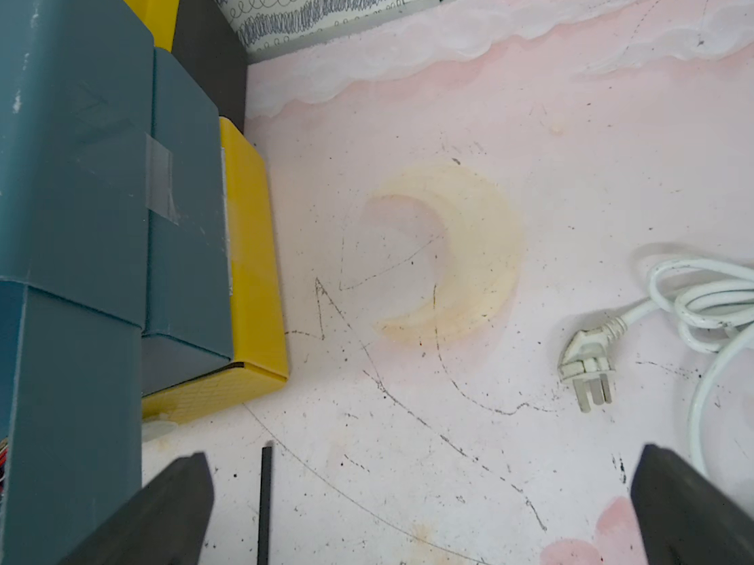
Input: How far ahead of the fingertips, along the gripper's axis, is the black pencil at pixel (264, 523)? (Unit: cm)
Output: 13.0 cm
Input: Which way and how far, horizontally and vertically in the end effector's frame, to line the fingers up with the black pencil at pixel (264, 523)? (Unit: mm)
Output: Left by 107 mm; down by 229 mm
